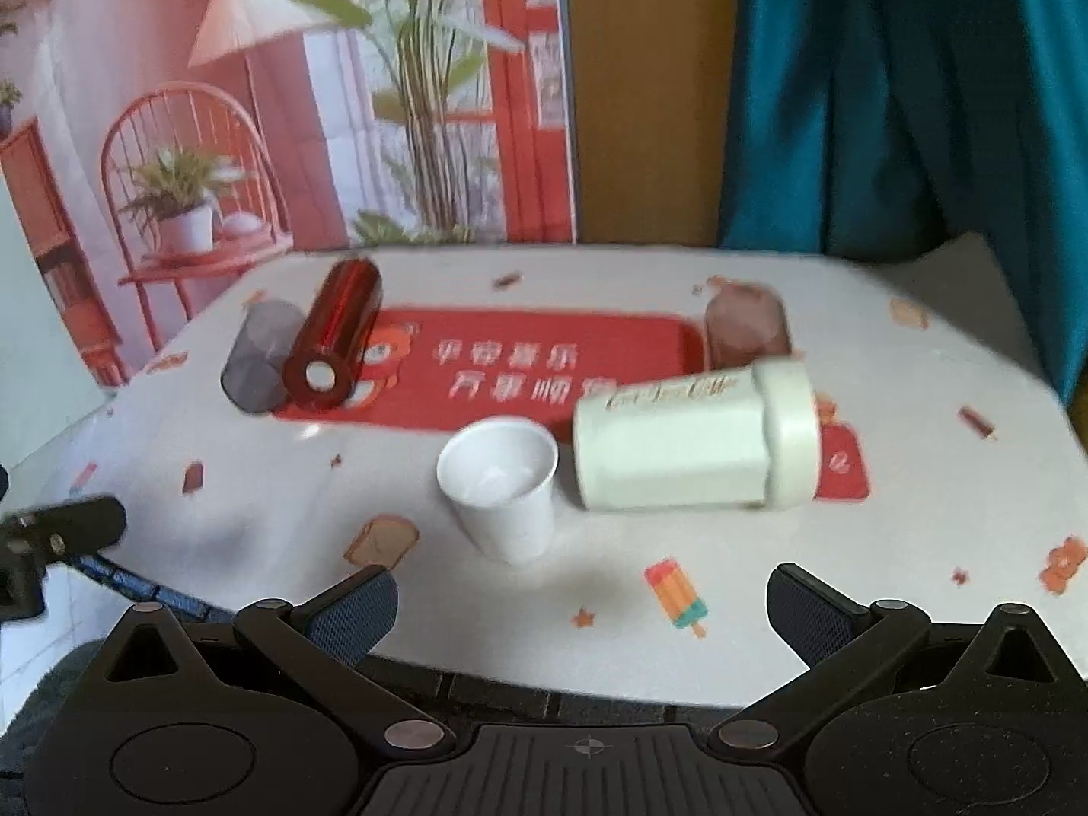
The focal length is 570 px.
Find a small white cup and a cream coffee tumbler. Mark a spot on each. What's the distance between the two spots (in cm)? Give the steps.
Small white cup: at (496, 467), depth ~ 32.6 cm
Cream coffee tumbler: at (725, 436), depth ~ 29.8 cm
Gap in the image plane ~ 12.8 cm
Depth gap = 32.6 - 29.8 = 2.8 cm
Distance = sqrt(gap in the image plane**2 + depth gap**2) = sqrt(12.8**2 + 2.8**2) = 13.1 cm
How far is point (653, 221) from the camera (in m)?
0.72
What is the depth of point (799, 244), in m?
0.61
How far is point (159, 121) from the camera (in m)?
0.64
